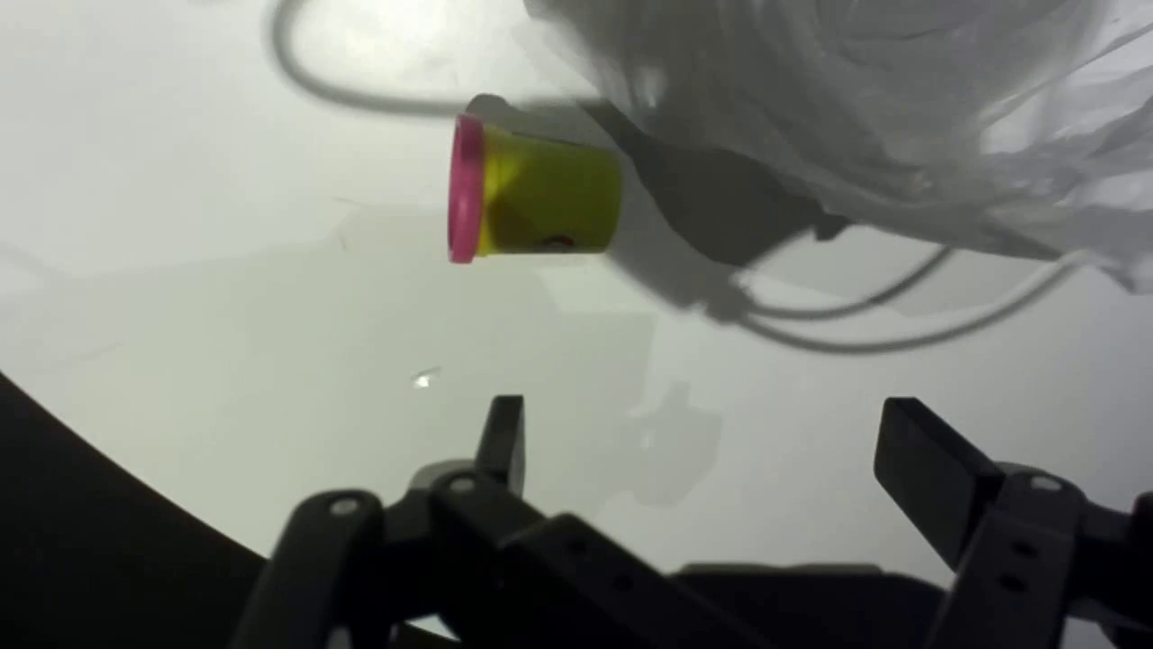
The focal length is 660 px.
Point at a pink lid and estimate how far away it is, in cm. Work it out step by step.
Location: (466, 183)
Endpoints: (461, 262), (471, 116)
Size in pixels = √((471 - 461)² + (262 - 116)²) = 146 px
Actual size ≈ 4.7 cm
Depth = focal length × actual size / size in pixels = 660 × 4.7 / 146 = 21.2 cm
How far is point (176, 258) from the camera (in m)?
0.266
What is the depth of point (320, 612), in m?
0.085
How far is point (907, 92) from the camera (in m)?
0.233
